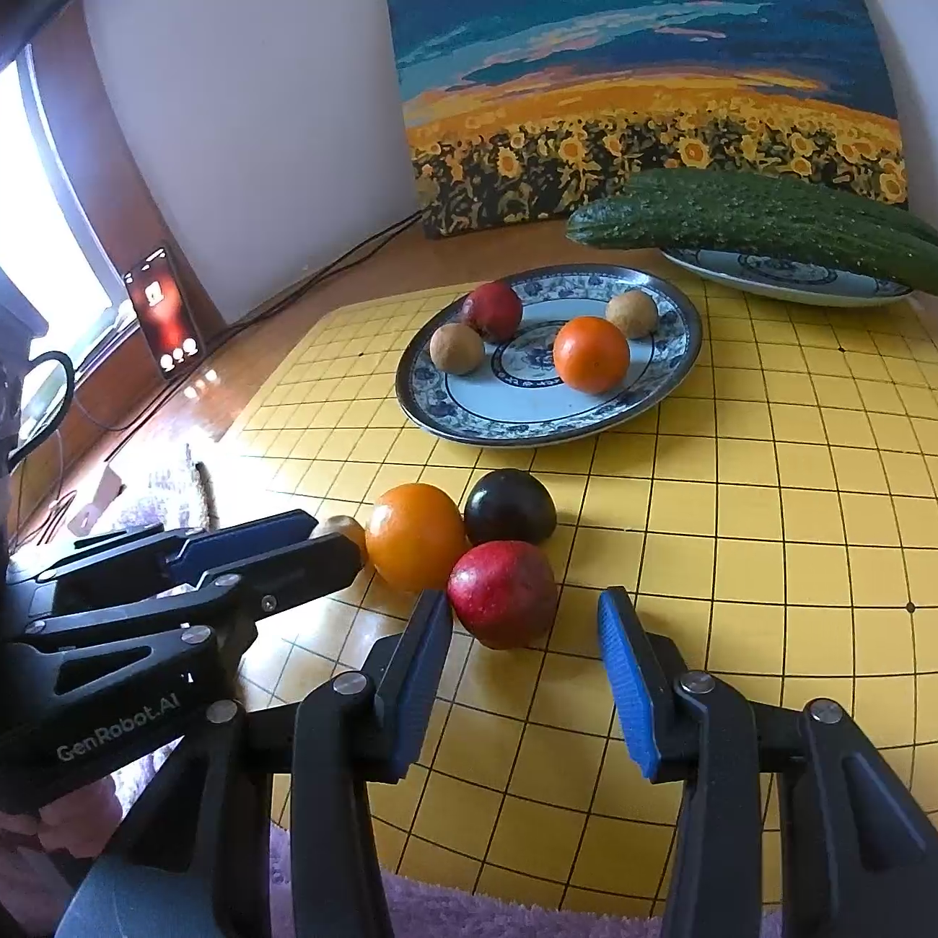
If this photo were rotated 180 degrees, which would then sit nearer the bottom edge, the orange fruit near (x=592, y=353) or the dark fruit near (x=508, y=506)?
the orange fruit
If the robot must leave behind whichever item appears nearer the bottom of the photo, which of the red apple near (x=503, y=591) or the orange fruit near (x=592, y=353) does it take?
the orange fruit
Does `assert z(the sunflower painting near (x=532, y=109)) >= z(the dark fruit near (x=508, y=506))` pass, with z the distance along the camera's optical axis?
yes
